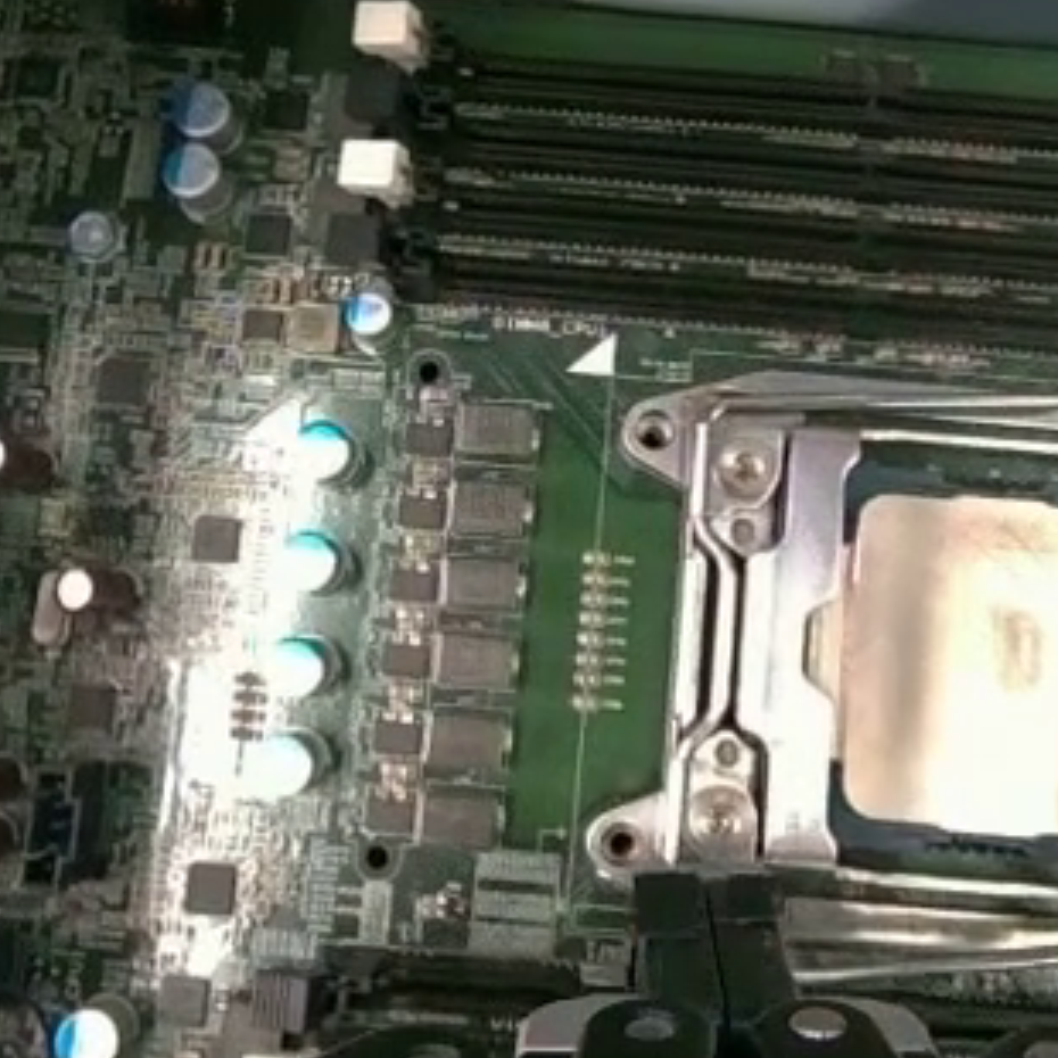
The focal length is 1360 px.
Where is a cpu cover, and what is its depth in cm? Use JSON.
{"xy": [735, 571], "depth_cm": 18.1}
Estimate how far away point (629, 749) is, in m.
0.182
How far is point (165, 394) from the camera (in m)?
0.190
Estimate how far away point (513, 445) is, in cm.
18.4
